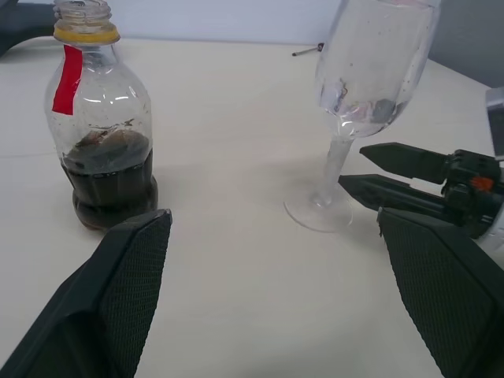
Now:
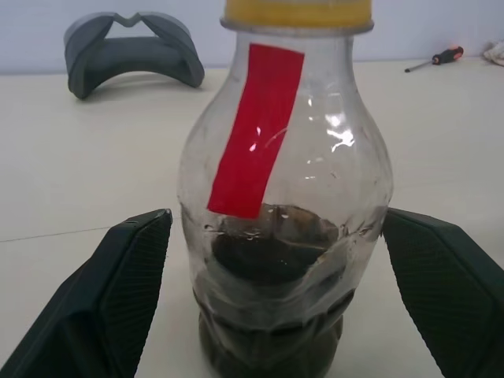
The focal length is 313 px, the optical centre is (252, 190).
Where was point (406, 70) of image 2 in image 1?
[293, 54]
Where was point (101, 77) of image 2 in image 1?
[14, 40]
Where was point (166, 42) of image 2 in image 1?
hidden
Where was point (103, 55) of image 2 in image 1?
[15, 19]
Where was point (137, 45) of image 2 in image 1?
[49, 13]
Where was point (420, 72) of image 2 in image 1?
[304, 56]
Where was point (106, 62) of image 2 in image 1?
[19, 26]
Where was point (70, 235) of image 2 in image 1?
out of view
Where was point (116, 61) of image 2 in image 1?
[29, 26]
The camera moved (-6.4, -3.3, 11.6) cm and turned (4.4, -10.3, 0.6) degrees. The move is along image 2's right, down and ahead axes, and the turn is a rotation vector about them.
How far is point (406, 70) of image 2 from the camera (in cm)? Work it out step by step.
Match in image 1: (293, 54)
Lens distortion: small
With the camera's turn undone = (293, 54) rotated by (-4.4, 10.3, -0.6) degrees = (349, 76)
Disparity in x = 349 - 406 = -57 px
Pixels from centre = 349 - 252 = 97 px
Depth = (focal length × move right - pixels from centre × move ahead) / disparity = (313 × (-6.4) - 97 × 11.6) / (-57) = (-2003.2 - 1125.2) / (-57) = -3128.4 / (-57) = 54.9 cm
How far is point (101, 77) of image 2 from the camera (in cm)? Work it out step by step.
Match in image 1: (14, 40)
Lens distortion: too large to triangulate
Depth ≈ 37.4 cm
